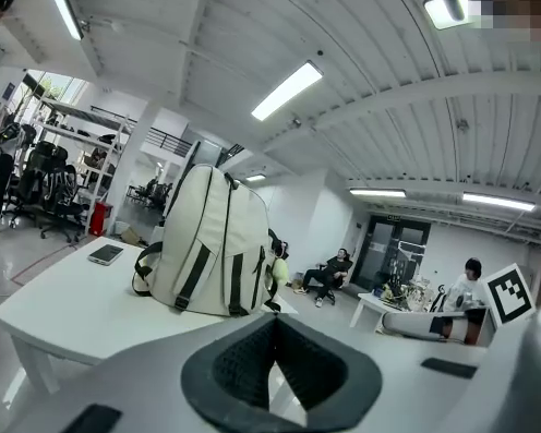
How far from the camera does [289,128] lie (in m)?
2.88

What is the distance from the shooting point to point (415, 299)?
3.326 feet

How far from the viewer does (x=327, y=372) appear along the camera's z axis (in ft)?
0.17

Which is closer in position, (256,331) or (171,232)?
(256,331)

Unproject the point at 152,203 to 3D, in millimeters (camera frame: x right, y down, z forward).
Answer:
(-3363, -442, 4160)

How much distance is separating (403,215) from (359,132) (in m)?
3.02

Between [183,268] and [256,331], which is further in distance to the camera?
[183,268]

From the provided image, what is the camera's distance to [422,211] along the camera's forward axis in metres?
3.41

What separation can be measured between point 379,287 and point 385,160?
2350 mm

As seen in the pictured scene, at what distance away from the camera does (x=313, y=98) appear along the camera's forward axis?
2006mm

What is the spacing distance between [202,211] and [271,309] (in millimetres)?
396

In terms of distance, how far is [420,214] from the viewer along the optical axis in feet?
11.30

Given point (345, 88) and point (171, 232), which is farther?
point (345, 88)

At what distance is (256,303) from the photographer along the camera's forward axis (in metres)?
0.44

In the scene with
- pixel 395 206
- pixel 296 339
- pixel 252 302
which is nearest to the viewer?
pixel 296 339

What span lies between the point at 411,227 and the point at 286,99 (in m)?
4.57

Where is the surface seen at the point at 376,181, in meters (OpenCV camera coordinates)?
(2.364, -0.829, 3.314)

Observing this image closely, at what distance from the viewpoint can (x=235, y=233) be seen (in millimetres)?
437

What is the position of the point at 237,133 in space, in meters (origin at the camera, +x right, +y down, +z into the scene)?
(-0.717, -1.811, 3.416)

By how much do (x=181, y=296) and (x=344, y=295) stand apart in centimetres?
446.3

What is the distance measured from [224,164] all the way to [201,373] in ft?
19.02

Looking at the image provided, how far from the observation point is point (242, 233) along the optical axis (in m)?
0.45

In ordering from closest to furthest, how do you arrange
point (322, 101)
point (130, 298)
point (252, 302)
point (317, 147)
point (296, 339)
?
point (296, 339) → point (130, 298) → point (252, 302) → point (322, 101) → point (317, 147)
